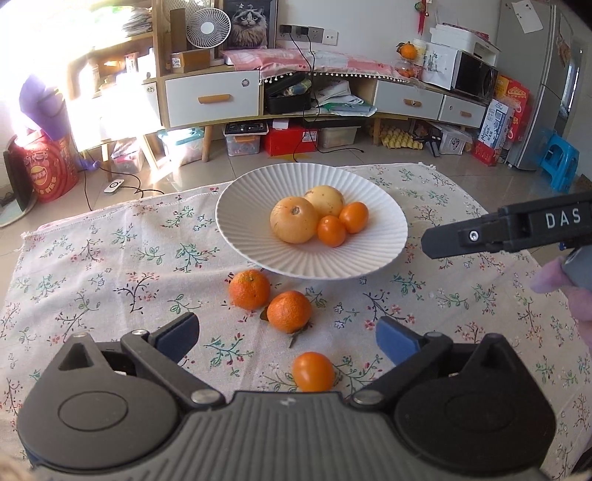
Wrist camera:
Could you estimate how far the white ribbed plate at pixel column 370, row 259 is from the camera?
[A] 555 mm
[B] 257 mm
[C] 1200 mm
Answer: [B]
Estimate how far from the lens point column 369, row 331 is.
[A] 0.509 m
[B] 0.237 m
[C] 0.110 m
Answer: [B]
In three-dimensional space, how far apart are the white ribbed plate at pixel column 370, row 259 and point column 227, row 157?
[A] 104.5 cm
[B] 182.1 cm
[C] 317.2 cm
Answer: [A]
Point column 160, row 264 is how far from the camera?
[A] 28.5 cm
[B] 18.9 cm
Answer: [A]
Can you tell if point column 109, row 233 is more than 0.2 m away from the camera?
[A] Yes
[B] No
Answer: [A]
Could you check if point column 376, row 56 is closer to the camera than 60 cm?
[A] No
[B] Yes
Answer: [A]
